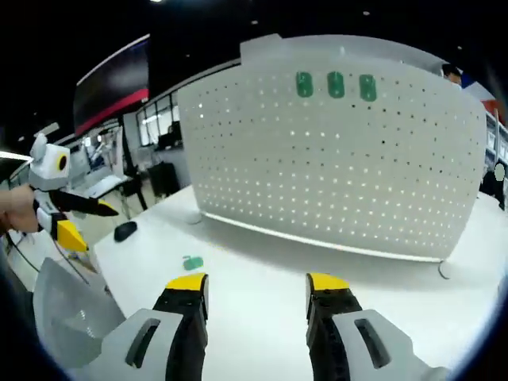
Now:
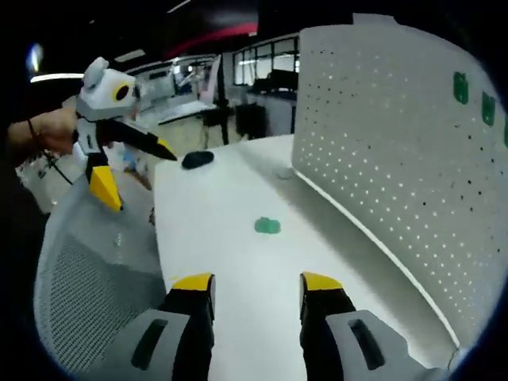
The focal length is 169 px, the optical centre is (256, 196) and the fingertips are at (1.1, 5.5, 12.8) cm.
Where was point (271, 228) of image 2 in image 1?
[196, 263]
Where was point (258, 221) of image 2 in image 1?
[185, 262]
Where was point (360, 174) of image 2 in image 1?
[258, 195]
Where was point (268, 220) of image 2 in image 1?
[191, 258]
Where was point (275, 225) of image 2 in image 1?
[198, 261]
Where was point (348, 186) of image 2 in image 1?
[253, 209]
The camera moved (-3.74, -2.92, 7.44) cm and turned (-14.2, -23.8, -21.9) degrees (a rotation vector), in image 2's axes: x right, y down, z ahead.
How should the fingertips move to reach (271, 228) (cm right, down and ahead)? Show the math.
In image 1: (196, 263)
Lens distortion: too large to triangulate
Estimated depth: about 28.6 cm
Right of the camera = (x - centre x) * depth / focal length = (271 - 256) * 28.6 / 169 = 2.5 cm
Down from the camera = (y - centre y) * depth / focal length = (228 - 196) * 28.6 / 169 = 5.4 cm
From the fingertips = (right, down, depth) - fingertips = (2.5, 5.4, 28.6) - (1.1, 5.5, 12.8) = (1.4, -0.1, 15.8) cm
Would the fingertips close on that exact spot? no
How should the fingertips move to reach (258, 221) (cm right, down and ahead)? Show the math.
In image 1: (185, 262)
Lens distortion: too large to triangulate
Estimated depth: about 29.6 cm
Right of the camera = (x - centre x) * depth / focal length = (258 - 256) * 29.6 / 169 = 0.4 cm
Down from the camera = (y - centre y) * depth / focal length = (221 - 196) * 29.6 / 169 = 4.4 cm
From the fingertips = (right, down, depth) - fingertips = (0.4, 4.4, 29.6) - (1.1, 5.5, 12.8) = (-0.7, -1.1, 16.8) cm
Would the fingertips close on that exact spot? no
